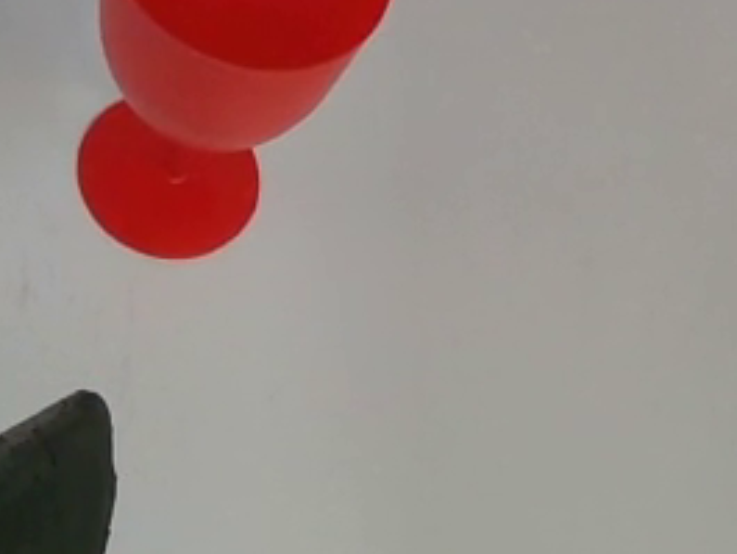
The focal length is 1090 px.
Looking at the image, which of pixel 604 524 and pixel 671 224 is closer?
pixel 604 524

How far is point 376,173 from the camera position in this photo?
491mm

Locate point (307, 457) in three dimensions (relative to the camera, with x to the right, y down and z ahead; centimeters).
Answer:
(-2.4, 7.4, 44.4)

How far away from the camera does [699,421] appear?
50.6 centimetres

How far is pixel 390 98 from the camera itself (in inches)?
19.86

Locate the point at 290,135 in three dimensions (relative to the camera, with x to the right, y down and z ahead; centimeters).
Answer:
(-3.4, -6.3, 48.3)

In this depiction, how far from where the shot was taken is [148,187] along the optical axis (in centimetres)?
45.3

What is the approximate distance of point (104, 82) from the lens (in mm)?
464

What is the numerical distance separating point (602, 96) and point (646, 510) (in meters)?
0.207

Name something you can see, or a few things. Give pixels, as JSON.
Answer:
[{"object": "upright red glass", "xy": [235, 4]}]

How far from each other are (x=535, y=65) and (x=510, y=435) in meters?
0.187

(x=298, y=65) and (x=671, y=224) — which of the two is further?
(x=671, y=224)

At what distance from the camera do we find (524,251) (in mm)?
503

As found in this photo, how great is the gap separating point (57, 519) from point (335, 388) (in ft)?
1.078

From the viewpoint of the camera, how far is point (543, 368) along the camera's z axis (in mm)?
488

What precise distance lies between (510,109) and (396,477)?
0.617 feet

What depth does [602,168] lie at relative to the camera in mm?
530

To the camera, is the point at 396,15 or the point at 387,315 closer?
the point at 387,315
